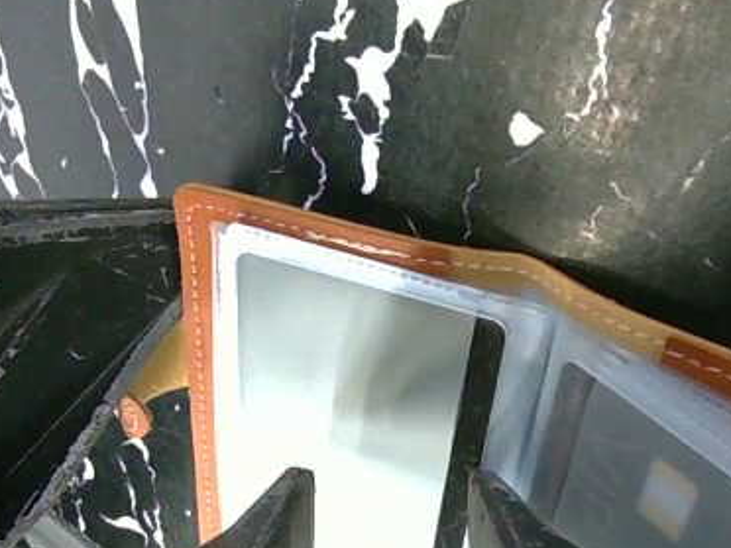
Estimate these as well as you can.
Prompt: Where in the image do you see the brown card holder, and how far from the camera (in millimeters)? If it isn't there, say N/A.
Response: (523, 354), 134 mm

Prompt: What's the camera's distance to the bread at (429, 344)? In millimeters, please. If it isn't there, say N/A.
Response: N/A

